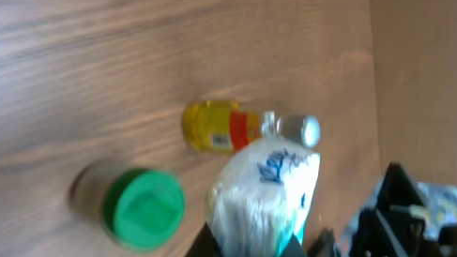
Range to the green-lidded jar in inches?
9.3 inches
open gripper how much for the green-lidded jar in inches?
2.3 inches
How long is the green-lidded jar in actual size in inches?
4.1 inches
